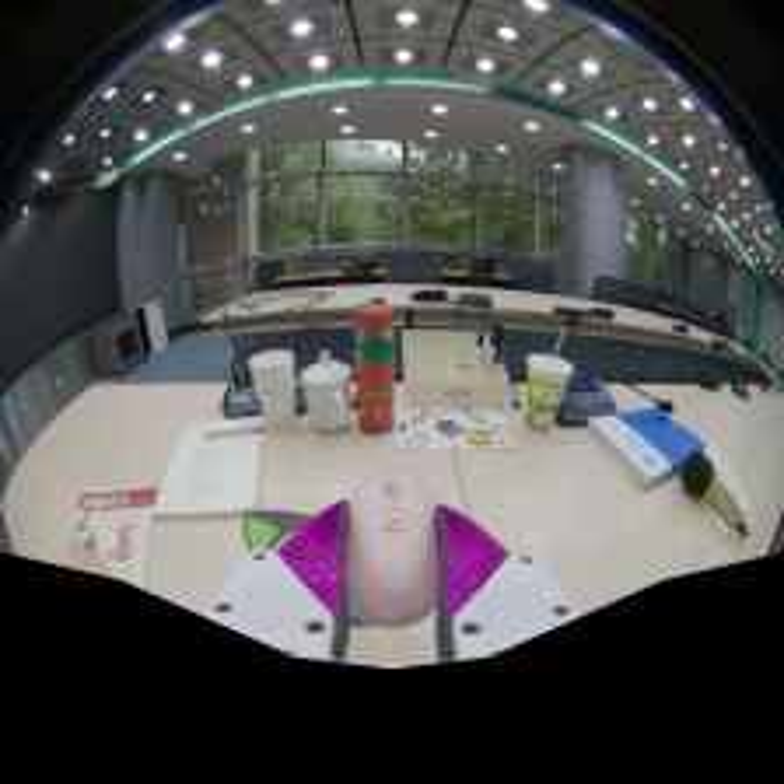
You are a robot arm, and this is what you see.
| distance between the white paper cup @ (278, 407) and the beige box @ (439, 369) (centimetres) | 33.8 |
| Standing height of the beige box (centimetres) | 11.6 |
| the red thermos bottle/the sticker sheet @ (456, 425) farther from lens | sticker sheet |
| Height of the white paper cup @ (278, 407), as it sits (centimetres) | 8.1 |
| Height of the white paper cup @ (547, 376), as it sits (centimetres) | 13.4 |
